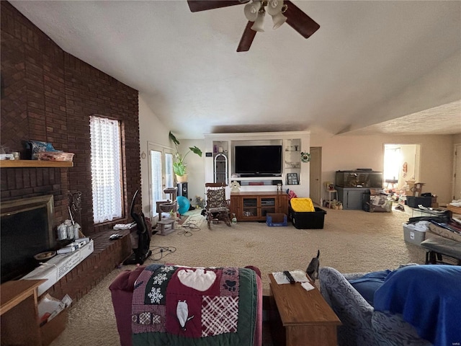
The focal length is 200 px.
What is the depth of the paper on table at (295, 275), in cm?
157.4
